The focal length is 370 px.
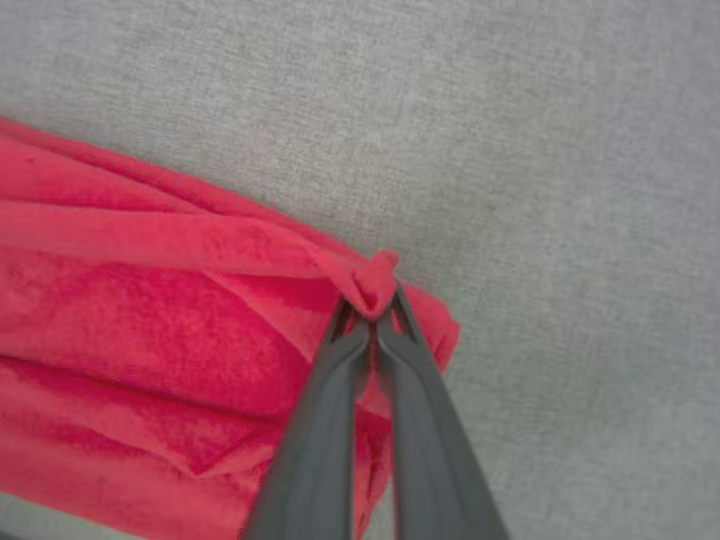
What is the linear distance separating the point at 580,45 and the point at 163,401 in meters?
0.221

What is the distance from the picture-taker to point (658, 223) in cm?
14.6

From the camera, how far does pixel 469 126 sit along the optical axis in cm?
14.4

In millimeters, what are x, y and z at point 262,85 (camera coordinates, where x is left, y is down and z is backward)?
(38, -72, -143)

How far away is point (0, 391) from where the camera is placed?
5.67 inches

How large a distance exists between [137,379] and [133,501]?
0.053 metres

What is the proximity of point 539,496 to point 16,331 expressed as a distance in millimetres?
231

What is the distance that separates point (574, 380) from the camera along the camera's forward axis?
0.496ft

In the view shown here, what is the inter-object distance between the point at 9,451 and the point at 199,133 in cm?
15.3

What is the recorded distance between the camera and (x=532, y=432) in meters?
0.154

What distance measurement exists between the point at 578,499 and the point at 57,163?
254 millimetres

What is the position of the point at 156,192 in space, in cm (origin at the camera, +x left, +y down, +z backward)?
(7.6, -2.9, -13.7)

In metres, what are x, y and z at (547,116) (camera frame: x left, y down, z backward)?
(-0.075, -0.062, -0.144)

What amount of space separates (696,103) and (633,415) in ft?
0.441

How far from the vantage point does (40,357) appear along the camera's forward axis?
14.8cm

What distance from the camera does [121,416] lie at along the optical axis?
141mm

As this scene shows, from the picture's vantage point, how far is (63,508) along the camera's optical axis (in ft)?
0.509

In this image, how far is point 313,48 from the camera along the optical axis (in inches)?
5.62
